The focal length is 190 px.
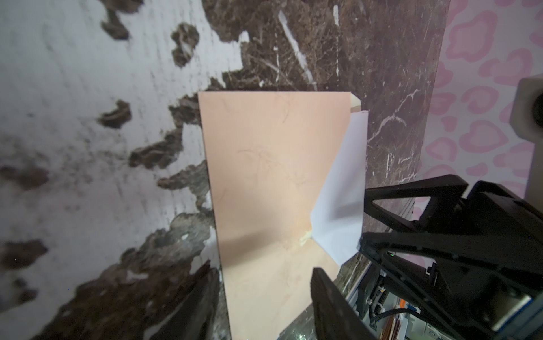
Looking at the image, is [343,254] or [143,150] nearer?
[143,150]

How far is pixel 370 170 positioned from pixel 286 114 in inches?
6.99

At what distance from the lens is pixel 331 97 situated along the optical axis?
0.446 feet

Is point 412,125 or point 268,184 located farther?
point 412,125

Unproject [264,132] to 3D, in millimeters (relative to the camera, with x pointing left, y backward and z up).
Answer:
(0, -100, 18)

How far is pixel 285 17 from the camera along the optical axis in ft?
0.323

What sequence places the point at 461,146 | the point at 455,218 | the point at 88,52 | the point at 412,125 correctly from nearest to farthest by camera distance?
the point at 88,52 < the point at 455,218 < the point at 412,125 < the point at 461,146

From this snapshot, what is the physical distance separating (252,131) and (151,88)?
0.149 ft

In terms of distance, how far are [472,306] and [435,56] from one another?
466mm

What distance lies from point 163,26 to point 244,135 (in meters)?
0.048

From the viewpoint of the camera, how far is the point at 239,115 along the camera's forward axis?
0.089 metres

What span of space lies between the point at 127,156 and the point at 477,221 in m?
0.222

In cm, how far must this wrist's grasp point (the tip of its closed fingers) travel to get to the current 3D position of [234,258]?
1.8

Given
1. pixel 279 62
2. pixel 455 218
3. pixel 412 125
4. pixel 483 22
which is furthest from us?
pixel 483 22

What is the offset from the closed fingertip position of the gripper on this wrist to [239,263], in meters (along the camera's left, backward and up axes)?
(0.013, -0.012, 0.002)

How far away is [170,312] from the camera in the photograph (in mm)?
84

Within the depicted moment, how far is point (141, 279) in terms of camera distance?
0.073m

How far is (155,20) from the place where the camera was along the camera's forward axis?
0.202ft

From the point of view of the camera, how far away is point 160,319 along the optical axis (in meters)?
0.081

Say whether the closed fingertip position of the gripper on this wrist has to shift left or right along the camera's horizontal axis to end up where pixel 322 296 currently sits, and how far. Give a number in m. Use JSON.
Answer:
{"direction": "right", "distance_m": 0.025}

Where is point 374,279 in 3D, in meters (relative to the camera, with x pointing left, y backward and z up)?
(-0.187, -0.321, -0.173)

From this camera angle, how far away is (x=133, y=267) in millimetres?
70

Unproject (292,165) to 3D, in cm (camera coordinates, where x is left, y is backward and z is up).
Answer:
(-1.7, -11.8, 0.2)

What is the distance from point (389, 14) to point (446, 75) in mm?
428

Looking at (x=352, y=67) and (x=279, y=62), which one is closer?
(x=279, y=62)

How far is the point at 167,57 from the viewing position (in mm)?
66

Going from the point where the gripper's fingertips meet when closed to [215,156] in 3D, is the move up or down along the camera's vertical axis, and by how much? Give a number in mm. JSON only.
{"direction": "up", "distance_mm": 56}
